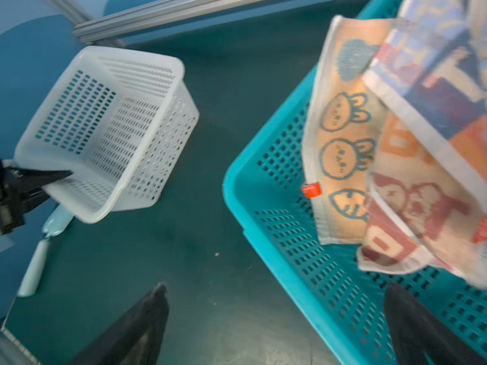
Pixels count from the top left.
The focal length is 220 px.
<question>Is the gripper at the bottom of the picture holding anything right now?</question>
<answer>No, the dark fingers at the bottom edge look empty.</answer>
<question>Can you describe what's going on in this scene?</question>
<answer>A teal perforated basket holding several printed cloths sits on a dark surface, with an empty white basket at the upper left. A dark gripper-like object touches or reaches the white basket from the left edge, and two blurry dark fingers show at the bottom. A pale-handled object also lies near the left edge.</answer>
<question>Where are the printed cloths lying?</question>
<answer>In the teal basket</answer>
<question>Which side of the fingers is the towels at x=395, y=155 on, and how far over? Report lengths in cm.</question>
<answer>12.5 cm right.</answer>
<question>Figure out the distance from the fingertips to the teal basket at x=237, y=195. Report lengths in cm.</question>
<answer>15.0 cm.</answer>
